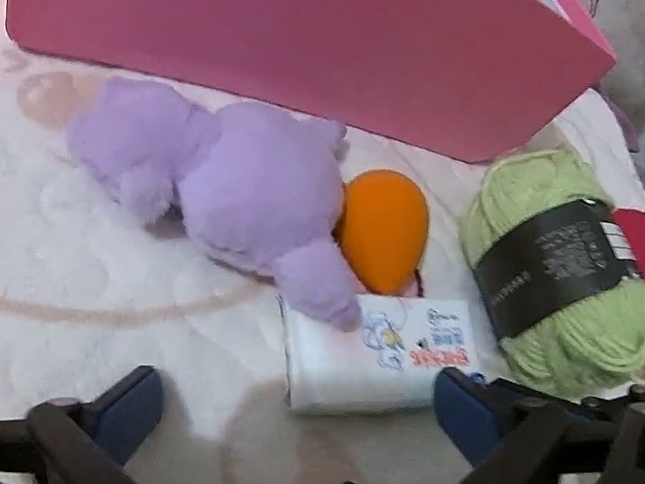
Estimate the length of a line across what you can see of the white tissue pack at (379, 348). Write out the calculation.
Real span ≈ 4.1 cm
Edge pixels: (376, 295), (384, 410)
Span in pixels = √((384 − 376)² + (410 − 295)²) = 115 px
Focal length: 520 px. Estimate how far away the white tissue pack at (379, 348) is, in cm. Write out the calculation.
Distance = focal length × real span ÷ span in pixels = 520 × 4.1 ÷ 115 = 18.5 cm
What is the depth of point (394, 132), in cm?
26.1
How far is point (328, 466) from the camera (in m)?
0.161
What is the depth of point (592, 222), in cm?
19.0
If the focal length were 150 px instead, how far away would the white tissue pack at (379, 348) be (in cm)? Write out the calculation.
Distance = focal length × real span ÷ span in pixels = 150 × 4.1 ÷ 115 = 5.3 cm
